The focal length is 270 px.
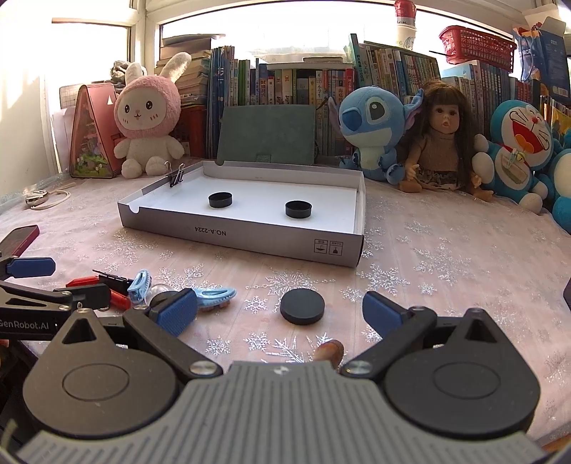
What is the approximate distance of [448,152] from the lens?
1.479ft

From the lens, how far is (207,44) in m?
0.553

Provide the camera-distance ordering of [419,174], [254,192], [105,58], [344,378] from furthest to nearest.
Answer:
[105,58] > [419,174] > [254,192] > [344,378]

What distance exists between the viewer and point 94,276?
21.1 cm

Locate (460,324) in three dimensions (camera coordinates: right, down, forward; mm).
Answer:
(59, 32, 70)

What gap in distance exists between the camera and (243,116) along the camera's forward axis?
22.68 inches

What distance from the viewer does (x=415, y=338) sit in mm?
68

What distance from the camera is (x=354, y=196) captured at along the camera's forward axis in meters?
0.408

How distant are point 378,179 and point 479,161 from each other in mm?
226

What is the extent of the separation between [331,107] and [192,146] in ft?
1.178

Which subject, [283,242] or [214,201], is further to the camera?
[214,201]

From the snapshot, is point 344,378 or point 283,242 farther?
point 283,242

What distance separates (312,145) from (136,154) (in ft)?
1.323

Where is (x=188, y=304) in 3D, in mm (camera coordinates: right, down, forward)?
(-44, 36, 116)

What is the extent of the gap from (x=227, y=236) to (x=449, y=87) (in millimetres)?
494

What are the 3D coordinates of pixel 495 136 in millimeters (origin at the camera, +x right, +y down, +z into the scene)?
(473, -204, 426)

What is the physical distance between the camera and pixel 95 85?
47.9 centimetres

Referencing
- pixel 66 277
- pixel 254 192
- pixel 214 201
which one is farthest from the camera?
pixel 254 192

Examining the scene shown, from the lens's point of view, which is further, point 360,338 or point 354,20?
point 354,20

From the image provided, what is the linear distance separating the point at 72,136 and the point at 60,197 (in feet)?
0.652

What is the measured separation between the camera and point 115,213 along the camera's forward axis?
358mm

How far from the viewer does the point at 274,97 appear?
0.601 m

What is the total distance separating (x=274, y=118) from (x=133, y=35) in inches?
28.91
